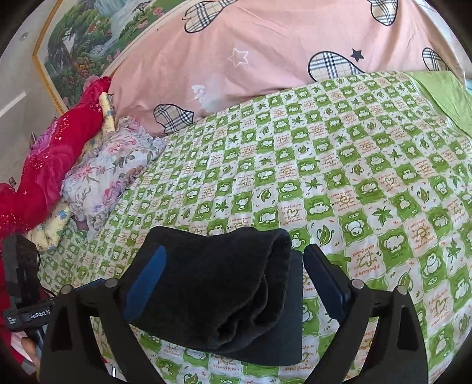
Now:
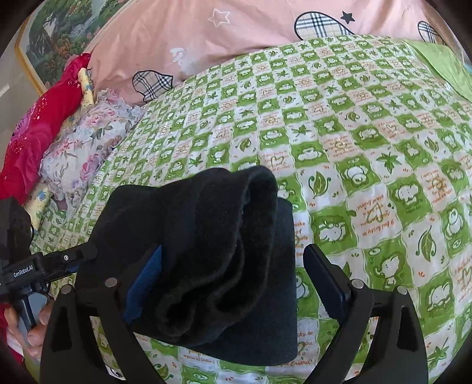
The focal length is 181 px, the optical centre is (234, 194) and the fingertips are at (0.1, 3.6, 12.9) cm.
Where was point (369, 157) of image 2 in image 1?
[366, 212]
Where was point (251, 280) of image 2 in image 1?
[273, 305]
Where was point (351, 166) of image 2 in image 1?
[351, 220]
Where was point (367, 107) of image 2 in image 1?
[371, 159]
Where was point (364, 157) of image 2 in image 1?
[362, 212]
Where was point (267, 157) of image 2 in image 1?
[284, 210]
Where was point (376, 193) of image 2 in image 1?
[368, 243]
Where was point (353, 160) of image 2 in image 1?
[353, 215]
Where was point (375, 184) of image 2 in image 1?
[369, 236]
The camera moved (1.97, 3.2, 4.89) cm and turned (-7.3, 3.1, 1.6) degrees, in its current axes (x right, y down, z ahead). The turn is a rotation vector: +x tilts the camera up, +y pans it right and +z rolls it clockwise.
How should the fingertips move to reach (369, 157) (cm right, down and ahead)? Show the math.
In image 1: (366, 212)
Lens distortion: too large to triangulate
Estimated depth: about 14.8 cm
Right of the camera: about 14.1 cm
Down from the camera: about -3.9 cm
Offset = (right, down, depth) - fingertips = (14.1, -3.9, 14.8) - (0.1, 3.6, 12.9) = (14.0, -7.5, 1.9) cm
Is that point where the fingertips would close? no
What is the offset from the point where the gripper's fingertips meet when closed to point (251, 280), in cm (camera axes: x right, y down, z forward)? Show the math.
In image 1: (273, 305)
Lens distortion: too large to triangulate
Estimated depth: about 9.9 cm
Right of the camera: about 1.0 cm
Down from the camera: about 5.1 cm
Offset = (right, down, depth) - fingertips = (1.0, 5.1, 9.9) - (0.1, 3.6, 12.9) = (0.9, 1.5, -3.0) cm
Is that point where the fingertips would close? maybe
